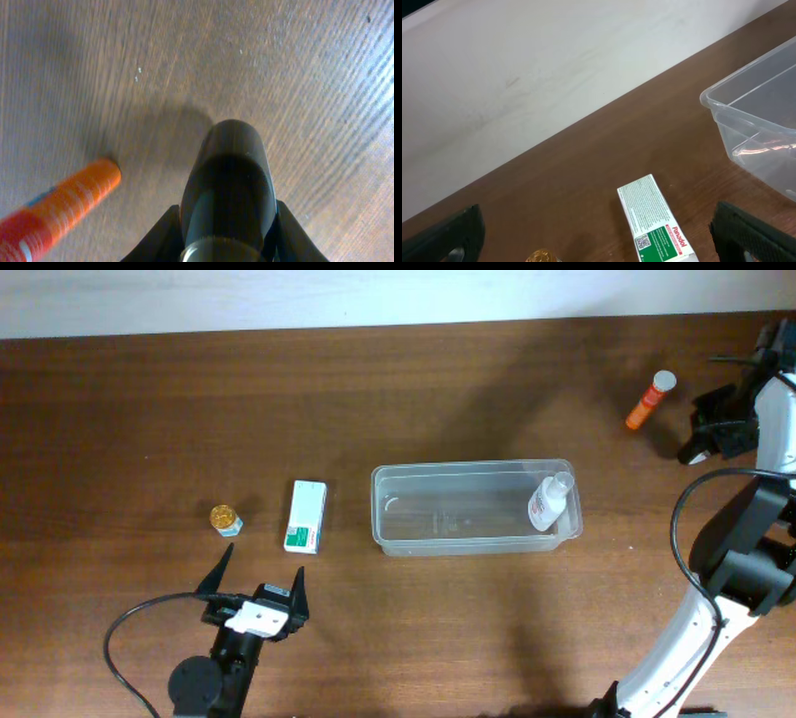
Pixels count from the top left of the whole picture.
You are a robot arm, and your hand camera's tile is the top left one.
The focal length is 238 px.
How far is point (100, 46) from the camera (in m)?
0.17
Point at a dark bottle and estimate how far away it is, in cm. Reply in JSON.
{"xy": [227, 181], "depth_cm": 8.0}
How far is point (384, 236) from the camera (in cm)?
17.9
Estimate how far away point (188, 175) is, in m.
0.19
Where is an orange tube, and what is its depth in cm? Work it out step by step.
Pixel: (52, 207)
Endpoints: (39, 196), (64, 235)
Size in pixels = √((64 − 39)² + (235 − 196)²) = 46 px
True size ≈ 2.7 cm
Depth = focal length × true size ÷ size in pixels = 238 × 2.7 ÷ 46 = 14.0 cm
